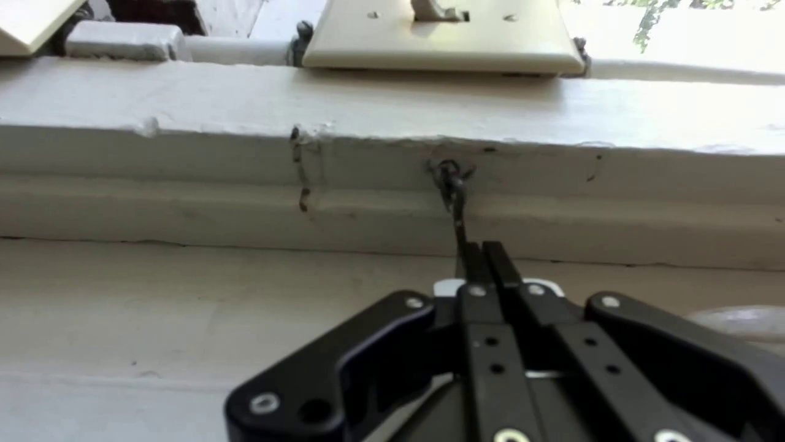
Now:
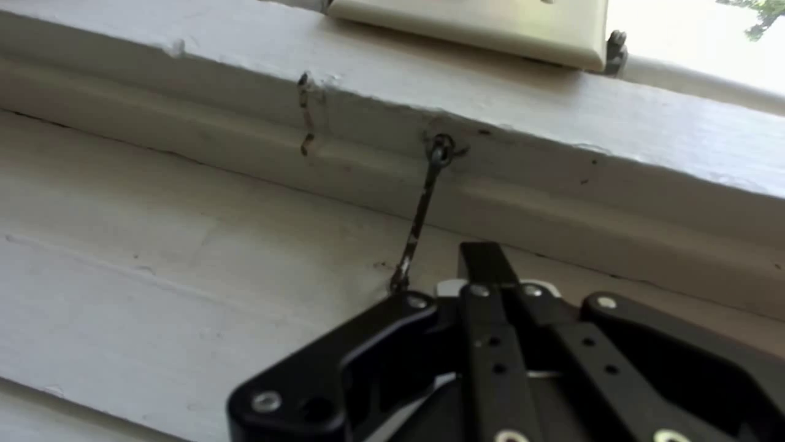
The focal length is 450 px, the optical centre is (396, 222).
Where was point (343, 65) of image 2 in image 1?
[331, 112]
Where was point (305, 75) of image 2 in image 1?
[296, 128]
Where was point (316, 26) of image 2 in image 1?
[292, 80]
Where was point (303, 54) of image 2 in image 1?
[287, 109]
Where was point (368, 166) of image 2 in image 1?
[375, 208]
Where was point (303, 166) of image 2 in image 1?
[304, 223]
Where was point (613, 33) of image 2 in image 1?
[575, 39]
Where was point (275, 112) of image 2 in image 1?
[266, 172]
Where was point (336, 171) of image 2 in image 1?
[340, 221]
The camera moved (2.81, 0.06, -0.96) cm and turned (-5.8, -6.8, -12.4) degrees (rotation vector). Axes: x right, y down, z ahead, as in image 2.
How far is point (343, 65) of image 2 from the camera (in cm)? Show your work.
In image 1: (331, 112)
Lens distortion: small
Without the rotation = (331, 112) rotated by (5.8, 6.8, 12.4) degrees = (414, 58)
Parallax in x = 414 - 343 = 71 px
Pixels from centre = 414 - 396 = 18 px
Depth = (focal length · move right - pixels from centre · move ahead) / parallax = (450 · 2.81 - 18 · (-0.96)) / 71 = (1264.5 - (-17.28)) / 71 = 1281.78 / 71 = 18.1 cm
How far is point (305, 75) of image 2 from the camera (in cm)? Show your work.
In image 1: (296, 128)
Lens distortion: small
Without the rotation = (296, 128) rotated by (5.8, 6.8, 12.4) degrees = (376, 68)
Parallax in x = 376 - 305 = 71 px
Pixels from centre = 376 - 396 = -20 px
Depth = (focal length · move right - pixels from centre · move ahead) / parallax = (450 · 2.81 - (-20) · (-0.96)) / 71 = (1264.5 - 19.2) / 71 = 1245.3 / 71 = 17.5 cm
